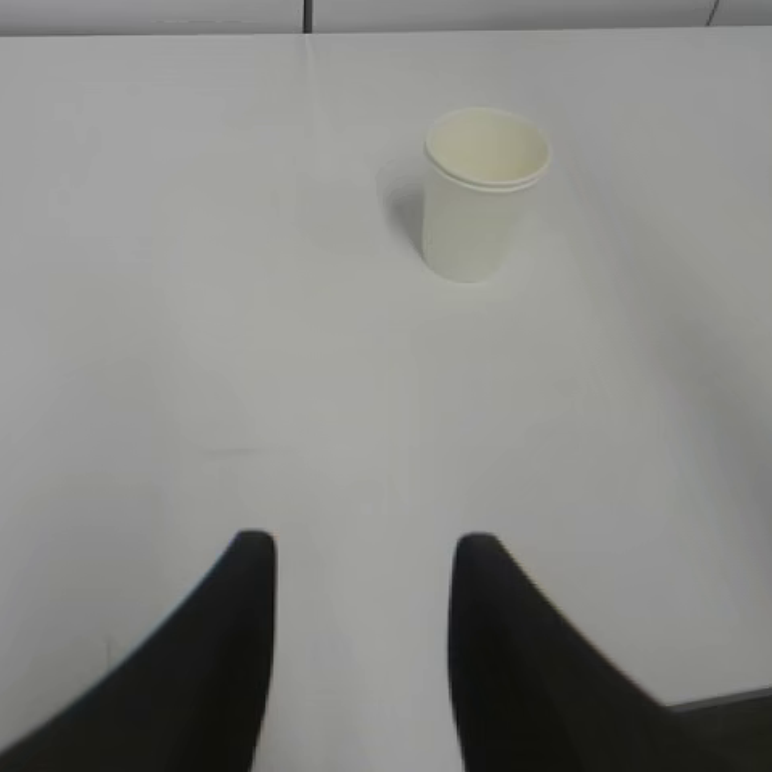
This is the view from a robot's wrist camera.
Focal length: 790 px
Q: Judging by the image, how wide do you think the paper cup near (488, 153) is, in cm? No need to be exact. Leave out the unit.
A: 6
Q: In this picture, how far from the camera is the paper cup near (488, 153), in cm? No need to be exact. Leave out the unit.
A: 49
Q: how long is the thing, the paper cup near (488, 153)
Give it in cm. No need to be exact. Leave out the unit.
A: 10
